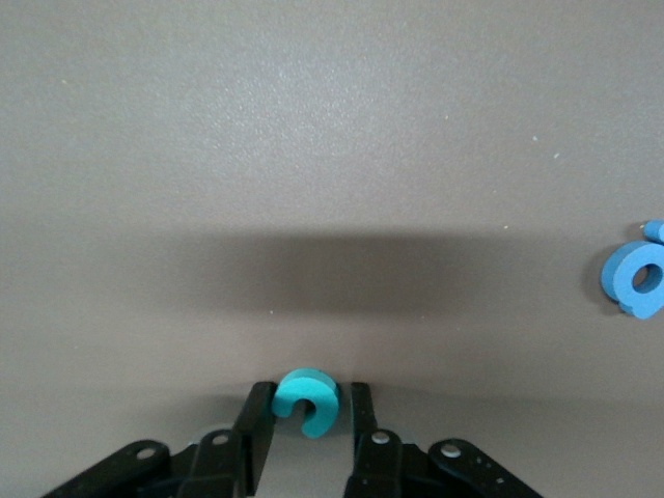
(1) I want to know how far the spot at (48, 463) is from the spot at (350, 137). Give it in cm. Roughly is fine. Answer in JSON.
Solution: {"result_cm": 18}
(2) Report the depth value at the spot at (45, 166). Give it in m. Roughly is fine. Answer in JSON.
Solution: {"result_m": 0.14}
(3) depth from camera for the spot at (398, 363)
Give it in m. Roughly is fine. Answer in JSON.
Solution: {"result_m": 0.15}
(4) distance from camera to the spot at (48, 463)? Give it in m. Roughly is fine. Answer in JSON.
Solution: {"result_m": 0.16}
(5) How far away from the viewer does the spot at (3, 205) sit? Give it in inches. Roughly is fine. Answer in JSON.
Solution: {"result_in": 6}
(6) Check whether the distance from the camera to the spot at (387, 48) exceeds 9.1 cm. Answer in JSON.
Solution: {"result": true}
